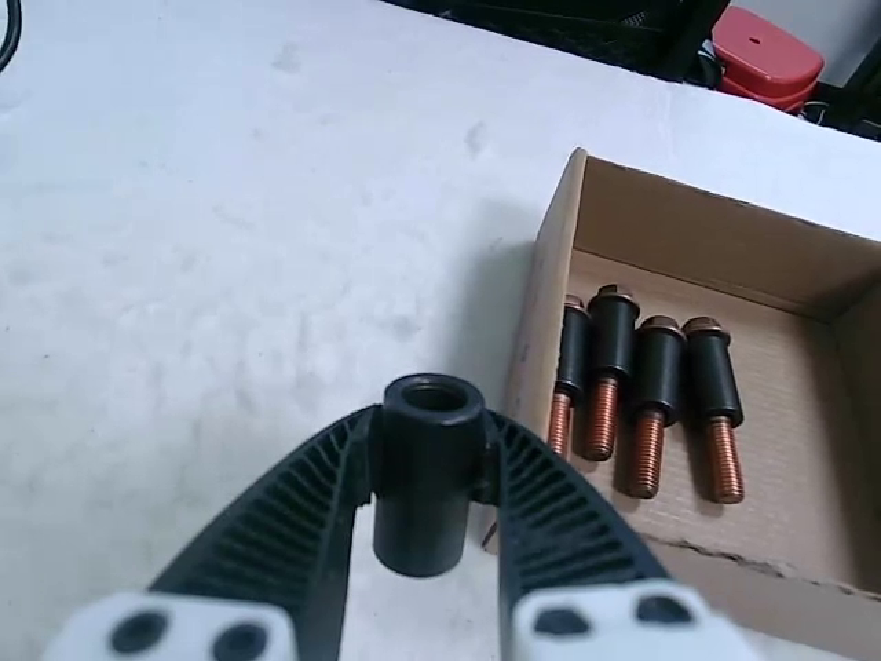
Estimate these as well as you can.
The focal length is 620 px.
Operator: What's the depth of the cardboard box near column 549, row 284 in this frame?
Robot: Approximately 20.8 centimeters.
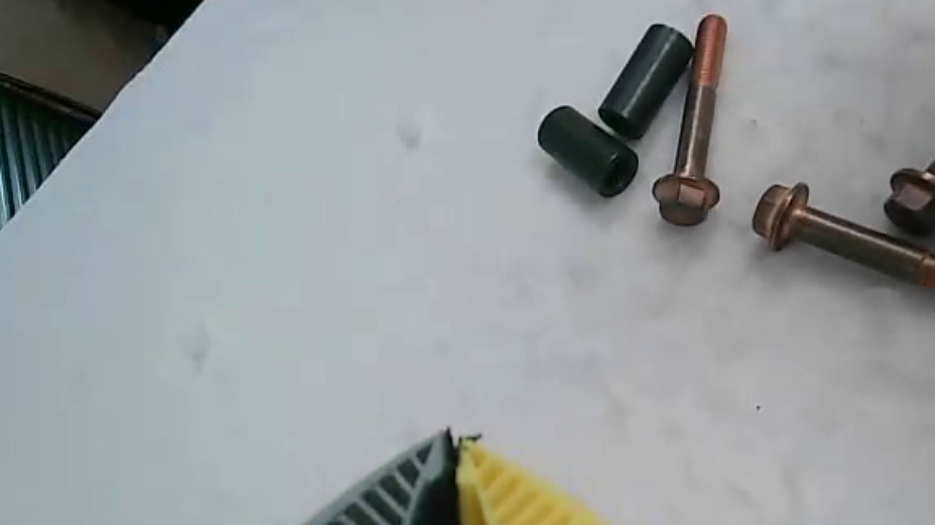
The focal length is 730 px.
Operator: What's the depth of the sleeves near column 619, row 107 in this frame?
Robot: Approximately 25.6 centimeters.
